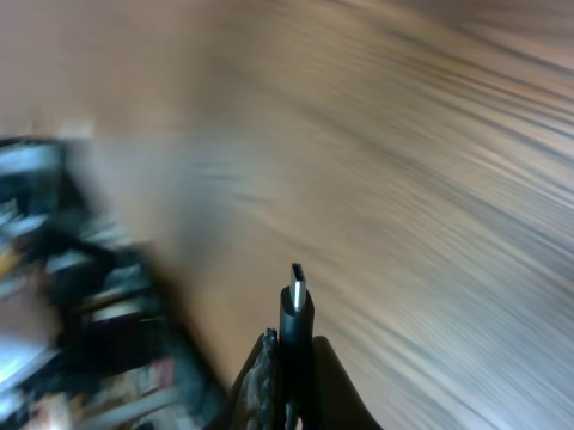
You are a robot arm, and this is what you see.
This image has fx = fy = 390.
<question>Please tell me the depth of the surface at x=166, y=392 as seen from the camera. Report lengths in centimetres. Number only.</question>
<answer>41.8</answer>
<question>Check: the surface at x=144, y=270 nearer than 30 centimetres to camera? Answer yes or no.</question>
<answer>No.</answer>
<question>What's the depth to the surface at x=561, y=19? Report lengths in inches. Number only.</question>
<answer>5.8</answer>
